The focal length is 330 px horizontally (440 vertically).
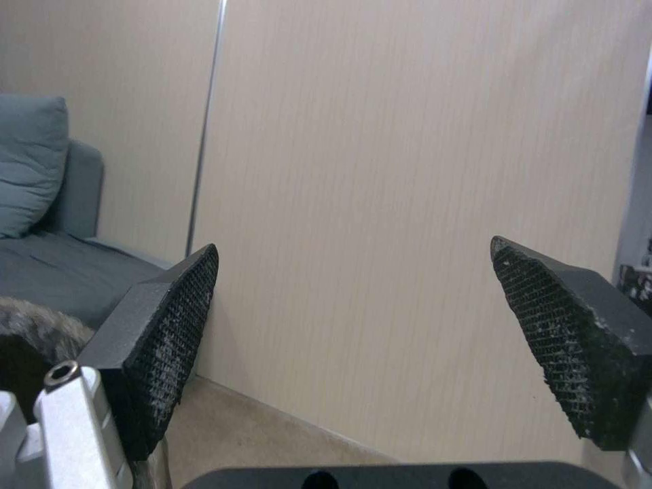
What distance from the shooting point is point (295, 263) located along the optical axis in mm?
1111

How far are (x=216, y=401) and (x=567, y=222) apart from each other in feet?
3.70

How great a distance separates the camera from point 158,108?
1.22 meters

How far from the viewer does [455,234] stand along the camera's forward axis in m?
0.98

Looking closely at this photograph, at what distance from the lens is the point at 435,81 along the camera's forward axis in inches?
38.99

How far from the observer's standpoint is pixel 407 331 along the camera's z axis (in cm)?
102.3

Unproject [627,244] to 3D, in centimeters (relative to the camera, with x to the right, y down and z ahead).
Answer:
(81.0, -0.2, 89.6)

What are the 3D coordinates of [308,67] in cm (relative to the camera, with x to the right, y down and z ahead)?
(-6.7, -43.8, 108.5)

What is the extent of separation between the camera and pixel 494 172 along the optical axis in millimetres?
954

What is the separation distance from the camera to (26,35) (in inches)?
53.33

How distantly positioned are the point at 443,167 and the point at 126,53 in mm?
1195

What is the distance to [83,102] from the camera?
1305 mm

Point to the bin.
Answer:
(34, 327)

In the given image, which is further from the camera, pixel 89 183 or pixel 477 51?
pixel 89 183

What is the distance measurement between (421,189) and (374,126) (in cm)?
20.8

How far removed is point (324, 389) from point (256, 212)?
502 mm
